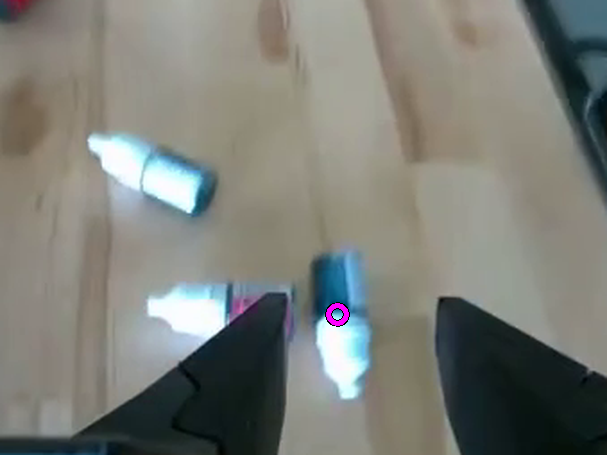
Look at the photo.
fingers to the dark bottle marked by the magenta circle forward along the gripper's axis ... 3.0 inches.
